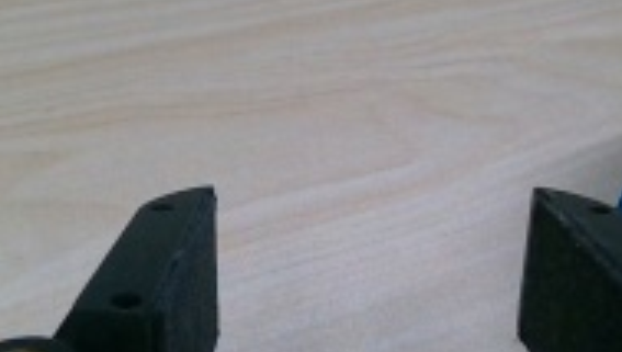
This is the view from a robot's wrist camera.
The spot at (311, 189) sits 176 millimeters from the camera.
The camera is separated from the spot at (518, 215) by 174 millimeters.
Checking the spot at (498, 307) against the spot at (590, 268), the farther from the camera turns out to be the spot at (498, 307).
Of the spot at (103, 310) and the spot at (116, 179), the one farther from the camera is the spot at (116, 179).
From the viewpoint of this photo, the spot at (478, 333) is 153 millimeters away.
The 3D distance between the spot at (478, 333) and the spot at (498, 307) comes to 9 millimeters.
